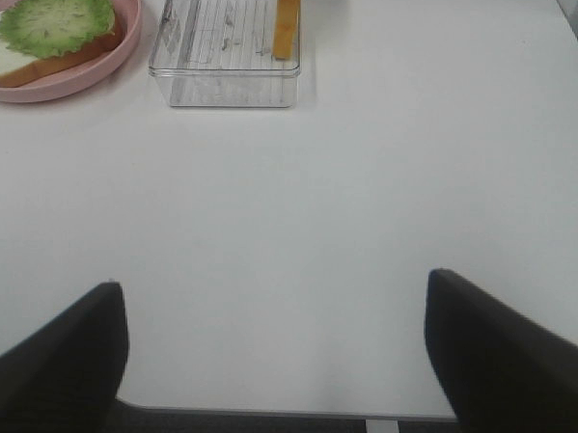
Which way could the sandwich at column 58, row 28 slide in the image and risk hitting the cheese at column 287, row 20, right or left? right
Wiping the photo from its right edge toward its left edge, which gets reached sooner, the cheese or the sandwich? the cheese
